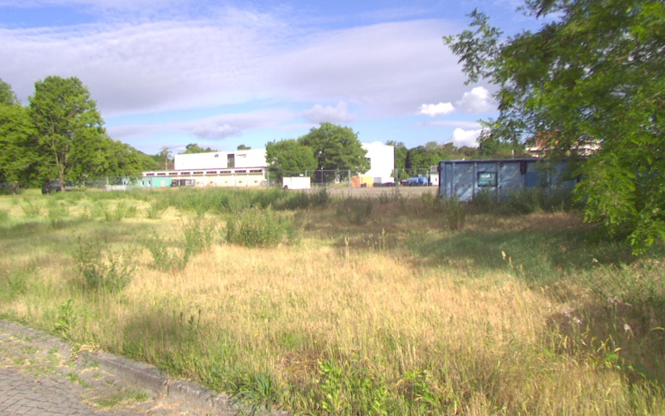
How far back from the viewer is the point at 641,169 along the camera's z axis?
19.4 ft

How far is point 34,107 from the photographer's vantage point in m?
46.2

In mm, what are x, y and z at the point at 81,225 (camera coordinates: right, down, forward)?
(-8497, 572, 17459)

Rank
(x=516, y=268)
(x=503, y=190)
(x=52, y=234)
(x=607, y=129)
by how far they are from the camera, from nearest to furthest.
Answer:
1. (x=607, y=129)
2. (x=516, y=268)
3. (x=52, y=234)
4. (x=503, y=190)

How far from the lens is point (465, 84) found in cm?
865

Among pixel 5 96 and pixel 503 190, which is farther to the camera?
pixel 5 96

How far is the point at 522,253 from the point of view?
843 cm

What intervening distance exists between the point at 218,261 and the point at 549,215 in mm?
8762

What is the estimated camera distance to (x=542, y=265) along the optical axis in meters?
7.26

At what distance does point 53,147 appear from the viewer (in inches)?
1969

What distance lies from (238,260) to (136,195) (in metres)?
34.3

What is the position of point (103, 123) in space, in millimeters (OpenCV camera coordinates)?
(-22937, -8205, 51167)

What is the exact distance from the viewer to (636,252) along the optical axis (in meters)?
7.15

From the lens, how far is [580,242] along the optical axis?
8758mm

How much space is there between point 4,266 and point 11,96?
7708 centimetres

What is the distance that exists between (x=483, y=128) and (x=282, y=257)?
4.34 meters

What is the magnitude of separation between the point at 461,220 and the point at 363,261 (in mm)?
4950

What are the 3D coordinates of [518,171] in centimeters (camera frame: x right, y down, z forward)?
(589, -114, 1699)

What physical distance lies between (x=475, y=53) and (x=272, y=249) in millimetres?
5240

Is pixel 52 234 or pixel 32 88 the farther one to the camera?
pixel 32 88

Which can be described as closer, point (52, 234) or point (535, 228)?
point (535, 228)

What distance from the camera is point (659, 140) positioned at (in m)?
6.00

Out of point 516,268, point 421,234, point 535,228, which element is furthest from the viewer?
point 421,234
